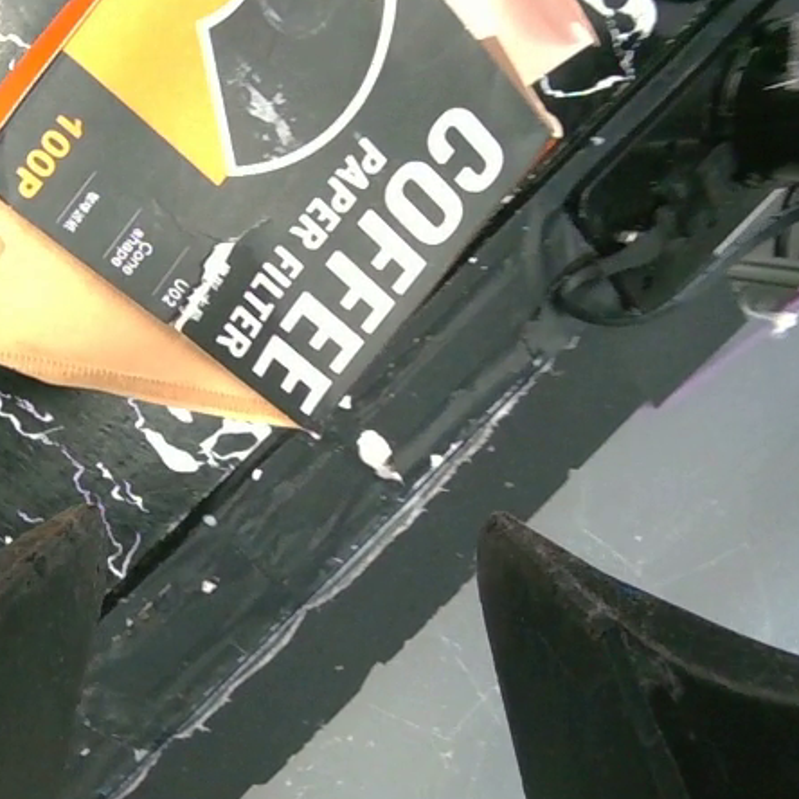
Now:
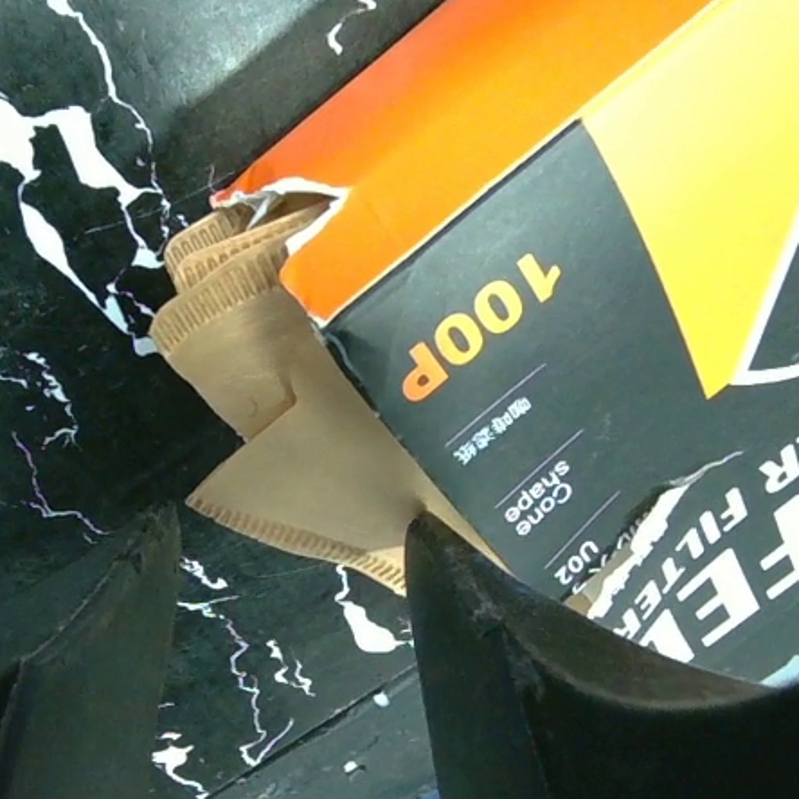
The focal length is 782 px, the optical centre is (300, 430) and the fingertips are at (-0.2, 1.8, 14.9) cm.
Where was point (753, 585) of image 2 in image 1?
[346, 322]
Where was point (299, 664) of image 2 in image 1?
[127, 484]
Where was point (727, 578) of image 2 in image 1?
[319, 316]
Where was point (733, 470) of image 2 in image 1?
[269, 232]
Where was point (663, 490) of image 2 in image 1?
[216, 244]
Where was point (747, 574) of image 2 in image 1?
[335, 313]
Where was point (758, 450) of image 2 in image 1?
[280, 219]
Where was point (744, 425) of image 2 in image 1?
[258, 202]
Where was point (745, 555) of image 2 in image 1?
[323, 297]
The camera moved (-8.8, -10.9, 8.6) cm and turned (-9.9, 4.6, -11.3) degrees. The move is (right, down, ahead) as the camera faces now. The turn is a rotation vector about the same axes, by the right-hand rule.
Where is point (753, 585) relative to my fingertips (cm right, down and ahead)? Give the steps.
Match in image 1: (346, 322)
Lens distortion: small
With the camera's turn undone = (346, 322) rotated by (9.9, -4.6, 11.3) degrees = (319, 186)
Disparity in x = 319 - 753 = -434 px
Pixels from centre = 319 - 300 = 19 px
Depth = (focal length × move right - pixels from centre × move ahead) / disparity = (782 × (-8.8) - 19 × 8.6) / (-434) = (-6881.6 - 163.4) / (-434) = -7045 / (-434) = 16.2 cm
Right of the camera = (x - centre x) × depth / focal length = (753 - 300) × 16.2 / 782 = 9.4 cm
Down from the camera = (y - centre y) × depth / focal length = (585 - 430) × 16.2 / 782 = 3.2 cm
From the fingertips = (right, down, depth) - fingertips = (9.4, 3.2, 16.2) - (-0.2, 1.8, 14.9) = (9.6, 1.4, 1.3) cm
Between the fingers? no
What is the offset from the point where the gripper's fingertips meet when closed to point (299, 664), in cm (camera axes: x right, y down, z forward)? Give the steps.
Match in image 1: (127, 484)
Lens distortion: small
With the camera's turn undone = (127, 484) rotated by (9.9, -4.6, 11.3) degrees = (65, 307)
Disparity in y = 307 - 664 = -357 px
Pixels from centre = 307 - 430 = -123 px
Depth = (focal length × move down - pixels from centre × move ahead) / disparity = (782 × (-10.9) - (-123) × 8.6) / (-357) = (-8523.8 - (-1057.8)) / (-357) = -7466 / (-357) = 20.9 cm
Right of the camera = (x - centre x) × depth / focal length = (299 - 300) × 20.9 / 782 = 0.0 cm
Down from the camera = (y - centre y) × depth / focal length = (664 - 430) × 20.9 / 782 = 6.3 cm
From the fingertips = (right, down, depth) - fingertips = (0.0, 6.3, 20.9) - (-0.2, 1.8, 14.9) = (0.2, 4.5, 6.0) cm
Between the fingers? no
